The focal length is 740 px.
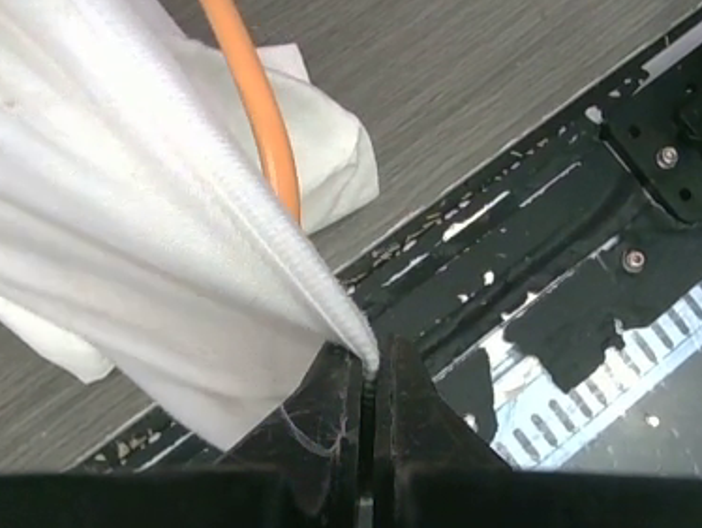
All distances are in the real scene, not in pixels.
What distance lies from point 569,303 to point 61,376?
242 millimetres

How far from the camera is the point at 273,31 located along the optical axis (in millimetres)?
373

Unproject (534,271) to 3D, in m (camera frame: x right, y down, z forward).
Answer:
(0.090, 0.004, 0.358)

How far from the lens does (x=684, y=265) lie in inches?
14.14

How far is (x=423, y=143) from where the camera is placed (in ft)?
1.20

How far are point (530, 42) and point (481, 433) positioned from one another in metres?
0.20

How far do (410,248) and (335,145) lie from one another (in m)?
0.07

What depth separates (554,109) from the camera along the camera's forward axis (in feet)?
1.22

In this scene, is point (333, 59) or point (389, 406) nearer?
point (389, 406)

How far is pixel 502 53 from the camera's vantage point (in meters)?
0.38

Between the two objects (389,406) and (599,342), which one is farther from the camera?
(599,342)

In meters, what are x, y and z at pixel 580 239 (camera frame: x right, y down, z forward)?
(0.114, -0.012, 0.361)

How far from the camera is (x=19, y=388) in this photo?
0.34 metres

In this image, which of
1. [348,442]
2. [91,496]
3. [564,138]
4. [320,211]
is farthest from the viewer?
[564,138]

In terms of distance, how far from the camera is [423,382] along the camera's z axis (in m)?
0.12

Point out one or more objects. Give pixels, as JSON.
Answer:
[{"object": "orange hanger", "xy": [222, 4]}]

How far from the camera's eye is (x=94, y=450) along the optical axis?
338mm

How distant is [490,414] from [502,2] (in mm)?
210
